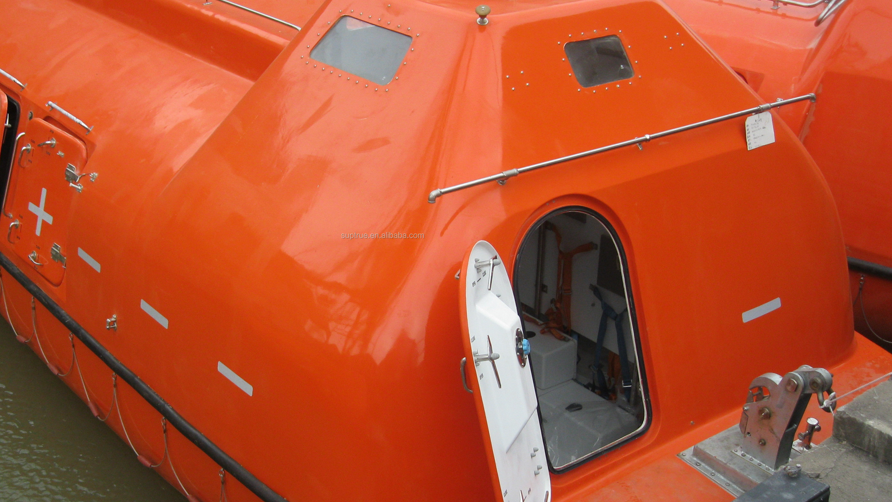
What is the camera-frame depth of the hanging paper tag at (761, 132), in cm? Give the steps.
Edges: (760, 112), (760, 146)
True span across the line of sight ≈ 12.0 cm
Span in the image = 146 - 112 = 34 px
Focal length ≈ 960 px
Depth = focal length × true span / span in the image = 960 × 12.0 / 34 = 338.8 cm
